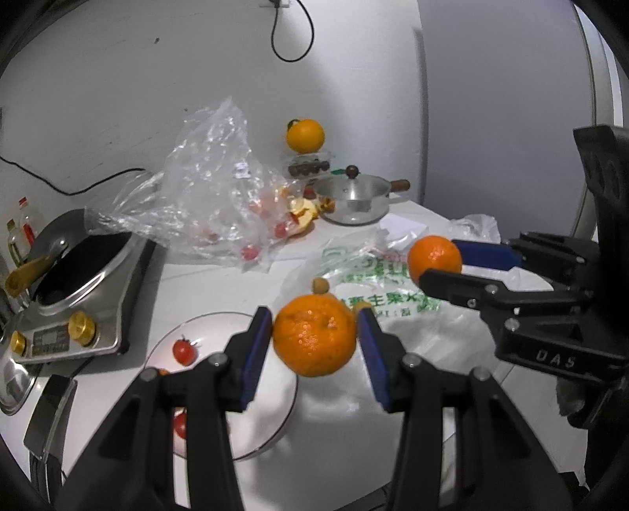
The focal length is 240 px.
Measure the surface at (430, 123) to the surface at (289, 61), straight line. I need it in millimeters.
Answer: 422 millimeters.
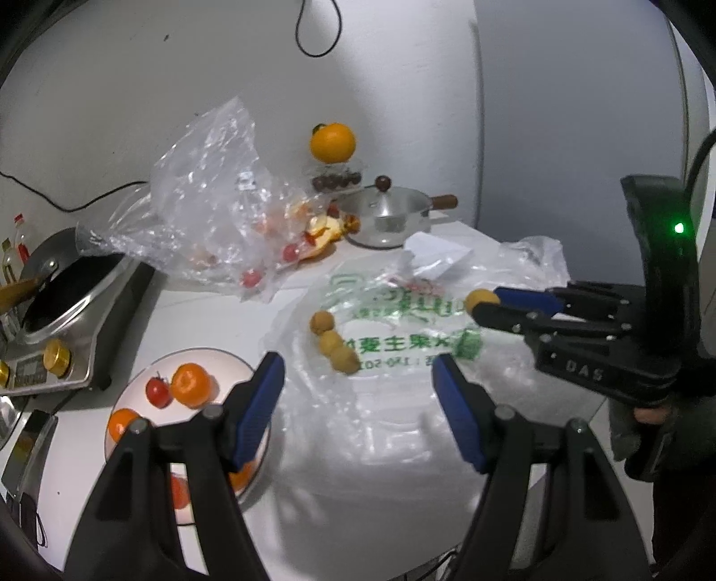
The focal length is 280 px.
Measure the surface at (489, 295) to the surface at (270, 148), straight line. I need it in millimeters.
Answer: 585 millimeters.
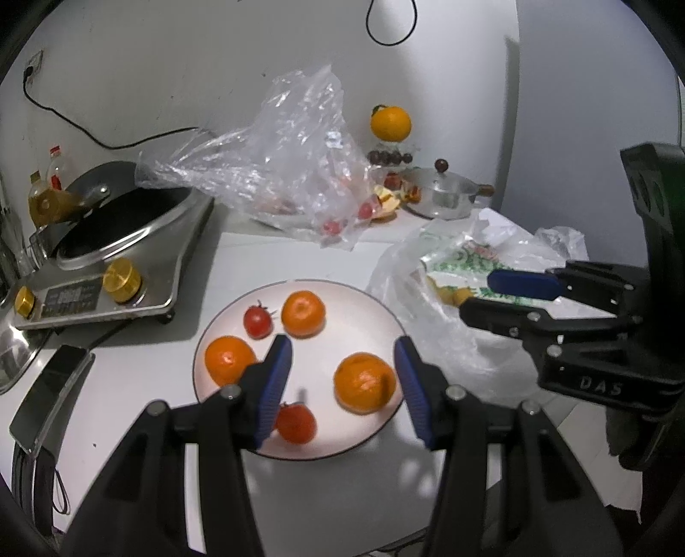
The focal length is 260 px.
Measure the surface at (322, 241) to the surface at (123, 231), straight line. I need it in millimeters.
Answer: 291 millimeters.
